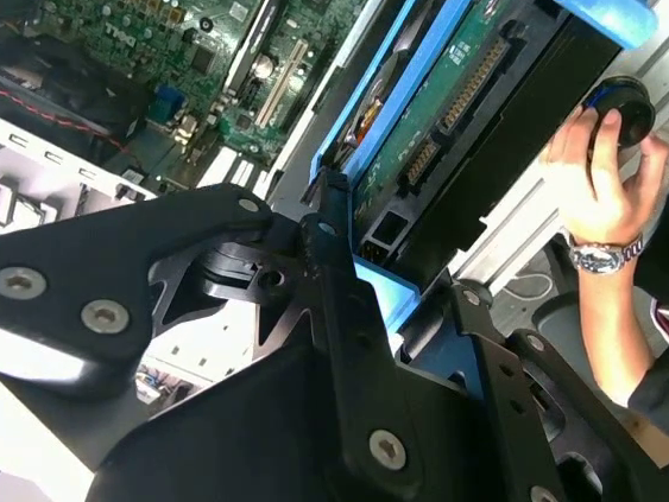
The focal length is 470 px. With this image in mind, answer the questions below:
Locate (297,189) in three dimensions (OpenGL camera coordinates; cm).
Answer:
(-2.4, 4.0, -30.6)

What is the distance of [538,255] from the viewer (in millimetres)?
1515

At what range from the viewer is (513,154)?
0.115 meters

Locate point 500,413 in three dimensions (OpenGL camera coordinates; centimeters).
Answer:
(2.9, -2.8, -8.1)

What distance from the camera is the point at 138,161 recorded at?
1.112ft

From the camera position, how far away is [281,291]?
0.373ft

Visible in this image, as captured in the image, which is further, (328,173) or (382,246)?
(328,173)

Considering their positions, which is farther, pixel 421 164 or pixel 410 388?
pixel 421 164

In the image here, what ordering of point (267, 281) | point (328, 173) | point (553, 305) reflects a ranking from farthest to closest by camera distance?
point (553, 305), point (328, 173), point (267, 281)

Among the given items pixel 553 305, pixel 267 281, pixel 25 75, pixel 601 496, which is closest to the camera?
pixel 601 496

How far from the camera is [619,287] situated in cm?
51.7

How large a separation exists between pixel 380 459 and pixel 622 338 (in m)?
0.616

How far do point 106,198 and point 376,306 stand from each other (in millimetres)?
489

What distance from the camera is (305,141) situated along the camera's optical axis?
291 millimetres

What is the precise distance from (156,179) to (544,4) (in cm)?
29.0

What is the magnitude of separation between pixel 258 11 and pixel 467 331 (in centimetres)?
30.0

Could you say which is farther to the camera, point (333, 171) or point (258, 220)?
point (333, 171)

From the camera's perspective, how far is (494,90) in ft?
0.358

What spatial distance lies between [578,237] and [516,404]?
0.472 metres

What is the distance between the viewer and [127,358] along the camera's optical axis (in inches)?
2.53

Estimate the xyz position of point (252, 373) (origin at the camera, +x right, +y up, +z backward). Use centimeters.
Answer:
(-1.3, -1.9, -7.5)

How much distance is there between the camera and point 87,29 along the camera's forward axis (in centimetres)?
40.3
